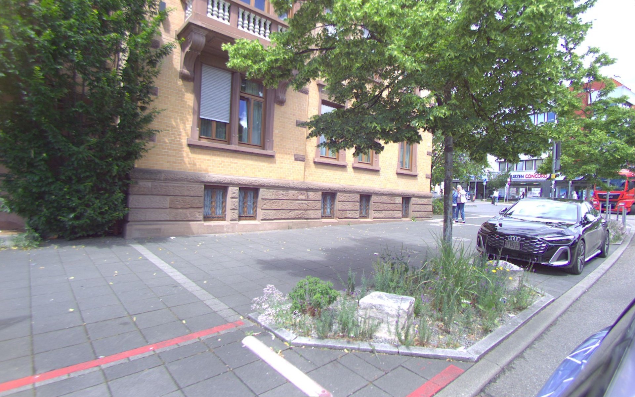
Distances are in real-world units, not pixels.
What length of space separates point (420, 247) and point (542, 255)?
2601 millimetres

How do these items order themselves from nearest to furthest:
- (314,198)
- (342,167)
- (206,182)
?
(206,182), (314,198), (342,167)

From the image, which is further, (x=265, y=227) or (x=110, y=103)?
(x=265, y=227)

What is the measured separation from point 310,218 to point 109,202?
19.6ft

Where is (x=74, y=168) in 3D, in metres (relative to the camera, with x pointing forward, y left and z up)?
(6.68, 4.85, 0.52)

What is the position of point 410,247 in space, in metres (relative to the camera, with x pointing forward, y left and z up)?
(8.24, -2.45, -1.28)

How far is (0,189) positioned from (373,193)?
10910 millimetres

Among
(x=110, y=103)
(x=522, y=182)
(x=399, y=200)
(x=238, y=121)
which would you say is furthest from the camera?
(x=522, y=182)

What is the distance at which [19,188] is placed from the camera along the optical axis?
20.5 ft

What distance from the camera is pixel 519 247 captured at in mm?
6556

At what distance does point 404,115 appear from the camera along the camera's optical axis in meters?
4.09

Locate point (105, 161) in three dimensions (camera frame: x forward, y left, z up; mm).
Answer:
(6831, 4319, 654)

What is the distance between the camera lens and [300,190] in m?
10.7

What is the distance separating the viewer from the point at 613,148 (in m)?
11.6

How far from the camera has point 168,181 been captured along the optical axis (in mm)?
8134

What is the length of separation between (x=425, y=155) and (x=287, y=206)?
8.40m

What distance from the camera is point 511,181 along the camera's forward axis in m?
48.3

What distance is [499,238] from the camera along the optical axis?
7.38 m

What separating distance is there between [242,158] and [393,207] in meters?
7.29

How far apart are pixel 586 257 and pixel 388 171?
8.03 meters

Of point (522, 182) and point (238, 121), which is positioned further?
point (522, 182)

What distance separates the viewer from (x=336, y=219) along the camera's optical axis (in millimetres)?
11901
